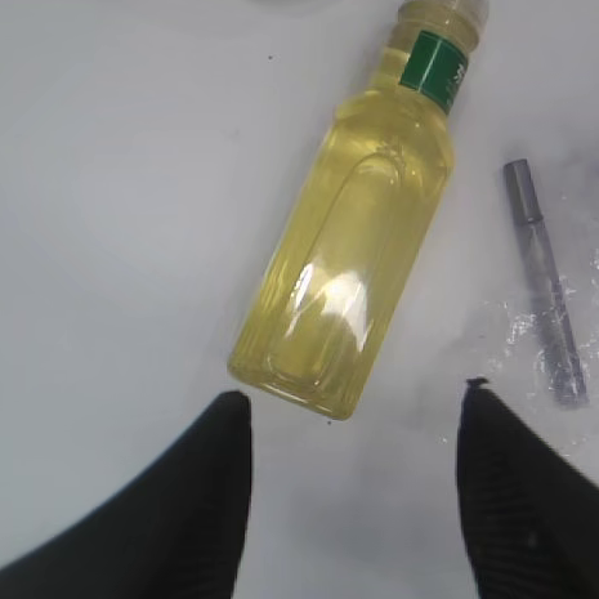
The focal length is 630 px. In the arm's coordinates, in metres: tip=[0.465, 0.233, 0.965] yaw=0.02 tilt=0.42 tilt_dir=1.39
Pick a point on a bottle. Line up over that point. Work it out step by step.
Bottle: at (314, 327)
Where the gripper would land: (318, 360)
Offset right in the image ≈ -0.002 m
Offset up in the image ≈ 0.014 m
Image right, in the arm's axes = (cos(yaw), sin(yaw)) = (cos(0.02), sin(0.02)) = (1.000, 0.020)
Image up, in the arm's axes = (-sin(yaw), cos(yaw)) = (-0.020, 1.000)
Move = offset right * image right + offset up * image up = -0.002 * (1.000, 0.020) + 0.014 * (-0.020, 1.000) = (-0.002, 0.014) m
Goal = tip + move = (0.465, 0.233) + (-0.002, 0.014) = (0.463, 0.247) m
Distance to move = sqrt((-0.002)^2 + 0.014^2) = 0.014 m
Already lined up (within 0.02 m)? 0.014 < 0.02, so yes
